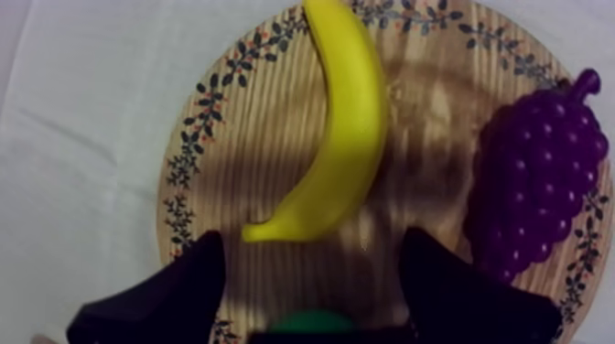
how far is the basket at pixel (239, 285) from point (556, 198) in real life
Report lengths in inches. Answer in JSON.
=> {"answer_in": null}
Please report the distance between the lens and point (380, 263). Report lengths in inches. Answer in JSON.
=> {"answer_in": 8.7}
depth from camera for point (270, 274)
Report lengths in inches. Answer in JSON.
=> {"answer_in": 9.1}
